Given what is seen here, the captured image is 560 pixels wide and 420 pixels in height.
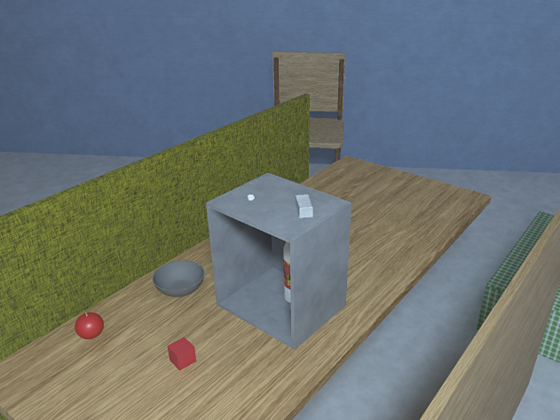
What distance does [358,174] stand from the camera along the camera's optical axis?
193.4cm

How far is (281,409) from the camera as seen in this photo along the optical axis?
101.4 cm

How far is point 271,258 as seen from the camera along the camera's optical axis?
1.40 metres

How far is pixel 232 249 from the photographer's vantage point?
1.26 m

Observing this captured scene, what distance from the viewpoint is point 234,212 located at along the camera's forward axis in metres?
1.12

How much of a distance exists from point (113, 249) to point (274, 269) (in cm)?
48.5

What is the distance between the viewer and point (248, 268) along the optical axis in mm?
1337

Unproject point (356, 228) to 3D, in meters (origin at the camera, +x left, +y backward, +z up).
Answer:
(-0.230, -1.600, -0.056)

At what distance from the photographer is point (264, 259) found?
4.520ft

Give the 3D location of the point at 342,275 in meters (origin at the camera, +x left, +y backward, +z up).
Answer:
(-0.143, -1.219, -0.151)

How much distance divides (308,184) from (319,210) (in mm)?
751

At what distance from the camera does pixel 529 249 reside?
7.716 feet

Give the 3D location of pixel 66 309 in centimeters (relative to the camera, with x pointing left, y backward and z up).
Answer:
(58.2, -148.1, -27.1)

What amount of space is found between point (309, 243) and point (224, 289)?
317 millimetres

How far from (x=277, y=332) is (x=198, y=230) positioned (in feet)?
2.32

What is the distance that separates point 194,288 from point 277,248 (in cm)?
23.0

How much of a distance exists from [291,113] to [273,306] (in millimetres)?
976

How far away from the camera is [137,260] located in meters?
1.64
